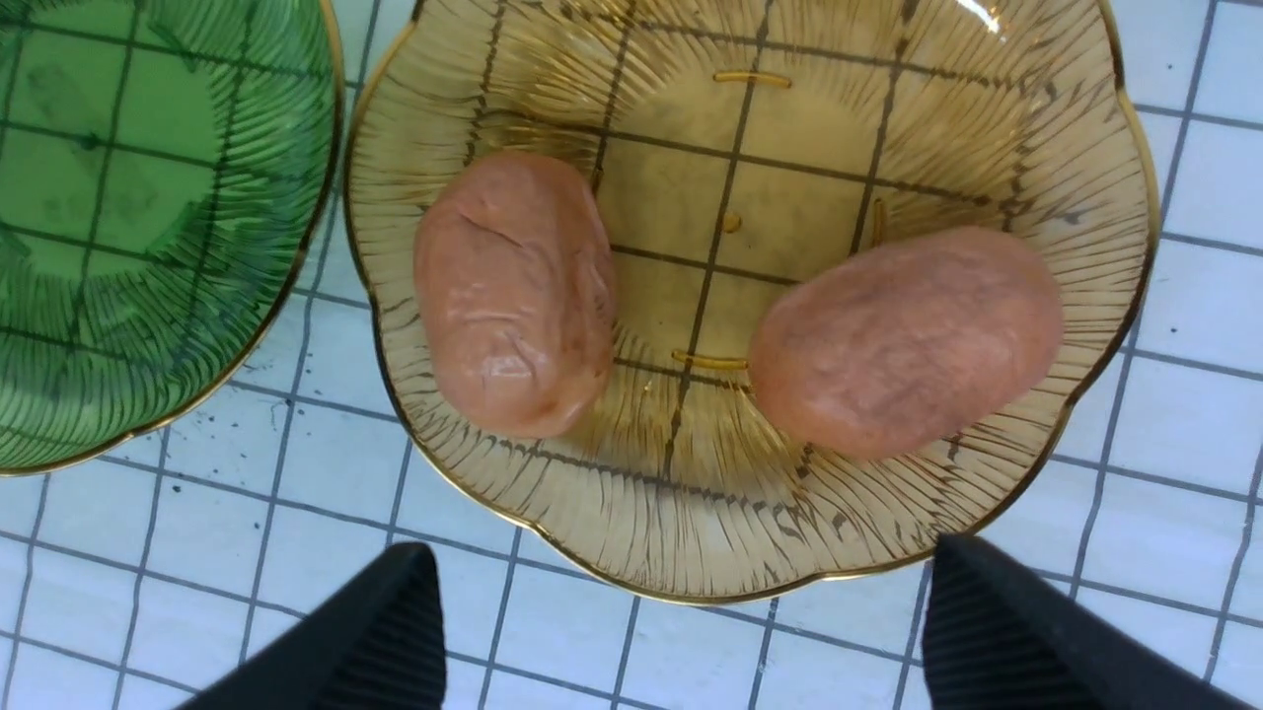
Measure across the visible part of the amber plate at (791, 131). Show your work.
Actual span ≈ 24.5 cm
Opposite edges: (372, 301), (1139, 301)
Span in the image = 1139 - 372 = 767 px
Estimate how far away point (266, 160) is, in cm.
33.6
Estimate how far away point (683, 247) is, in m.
0.33
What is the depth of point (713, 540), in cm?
30.7
